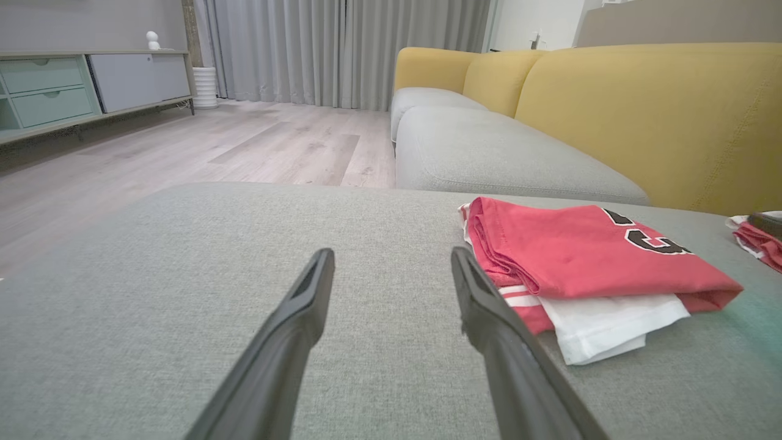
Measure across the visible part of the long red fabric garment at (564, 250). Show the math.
Real size ≈ 20.5 cm
Edges: (471, 242), (711, 265)
Size in the image = √((711 − 471)² + (265 − 242)²) = 241 px
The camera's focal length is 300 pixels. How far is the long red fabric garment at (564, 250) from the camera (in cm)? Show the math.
Distance = focal length × real size ÷ size in the image = 300 × 20.5 ÷ 241 = 25.5 cm
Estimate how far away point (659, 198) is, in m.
0.700
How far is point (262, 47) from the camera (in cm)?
319.9
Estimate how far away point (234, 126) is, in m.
2.282
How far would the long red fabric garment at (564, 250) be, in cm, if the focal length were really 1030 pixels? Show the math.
Distance = focal length × real size ÷ size in the image = 1030 × 20.5 ÷ 241 = 87.6 cm
